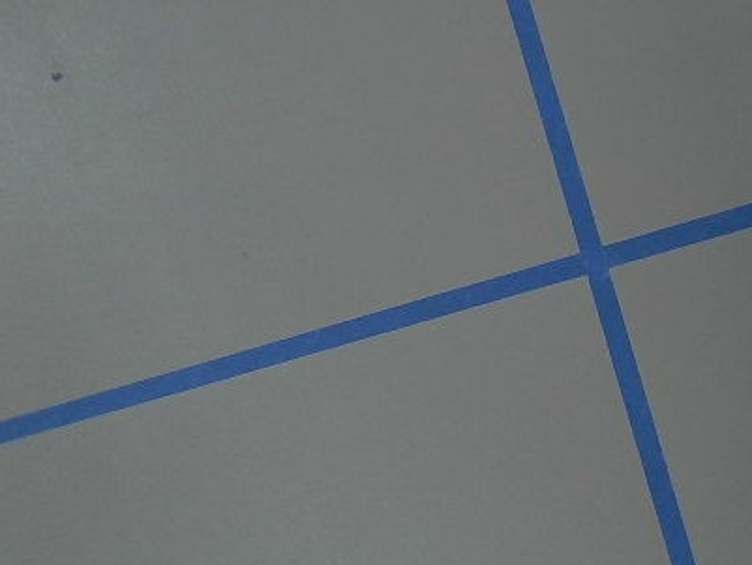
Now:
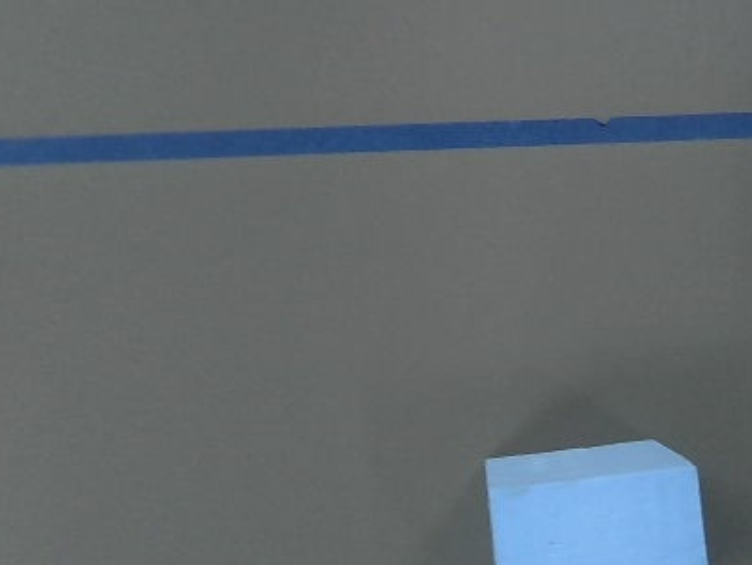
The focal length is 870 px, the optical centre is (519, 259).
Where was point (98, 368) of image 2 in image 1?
out of view
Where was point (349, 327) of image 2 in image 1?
out of view
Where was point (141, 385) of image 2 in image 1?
out of view
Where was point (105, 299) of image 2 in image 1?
out of view
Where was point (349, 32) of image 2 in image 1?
out of view
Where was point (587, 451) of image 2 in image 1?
out of view
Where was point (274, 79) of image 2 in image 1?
out of view
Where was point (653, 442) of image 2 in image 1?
out of view
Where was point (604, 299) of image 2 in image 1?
out of view
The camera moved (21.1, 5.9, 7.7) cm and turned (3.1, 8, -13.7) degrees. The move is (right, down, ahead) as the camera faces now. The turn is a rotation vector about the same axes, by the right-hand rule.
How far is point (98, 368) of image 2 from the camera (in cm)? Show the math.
In image 1: out of view, so can't triangulate
Estimated depth ~ 30.8 cm
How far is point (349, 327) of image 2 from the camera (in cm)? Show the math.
In image 1: out of view, so can't triangulate
Estimated depth ~ 31.5 cm
